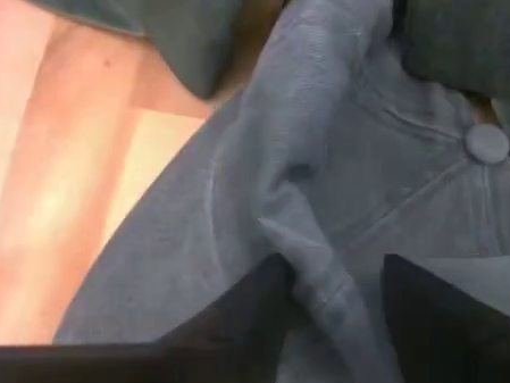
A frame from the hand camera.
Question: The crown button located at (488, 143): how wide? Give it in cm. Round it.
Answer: 2

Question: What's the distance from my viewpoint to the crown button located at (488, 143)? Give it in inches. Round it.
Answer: 6

